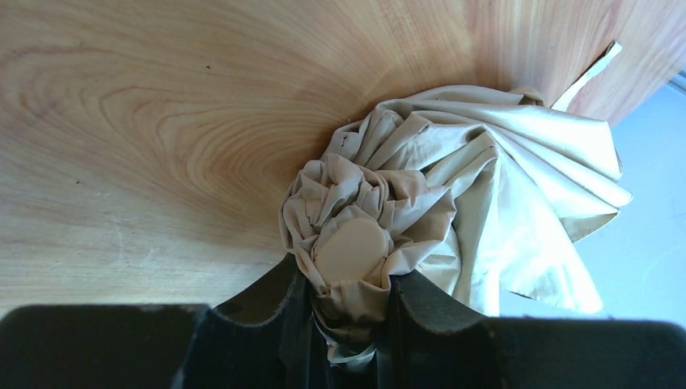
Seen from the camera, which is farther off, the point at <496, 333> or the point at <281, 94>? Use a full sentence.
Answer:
Of the point at <496, 333> and the point at <281, 94>, the one with the larger depth is the point at <281, 94>.
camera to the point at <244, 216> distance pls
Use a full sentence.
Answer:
From where the picture was taken, the point at <244, 216> is about 5.4 inches away.
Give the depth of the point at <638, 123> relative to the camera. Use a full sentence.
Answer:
Along the camera's viewing axis, the point at <638, 123> is 28.2 inches out.
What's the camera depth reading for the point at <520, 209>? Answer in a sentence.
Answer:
The camera's distance to the point at <520, 209> comes out to 6.3 inches.
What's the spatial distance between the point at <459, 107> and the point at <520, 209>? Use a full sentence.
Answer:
Between the point at <459, 107> and the point at <520, 209>, the distance is 2.2 inches.
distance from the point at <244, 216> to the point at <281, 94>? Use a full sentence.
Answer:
The distance of the point at <244, 216> from the point at <281, 94> is about 2.2 inches.
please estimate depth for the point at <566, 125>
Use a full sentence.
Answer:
The distance between the lens and the point at <566, 125> is 6.2 inches.
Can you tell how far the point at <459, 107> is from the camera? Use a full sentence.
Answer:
Looking through the camera, the point at <459, 107> is about 5.8 inches away.
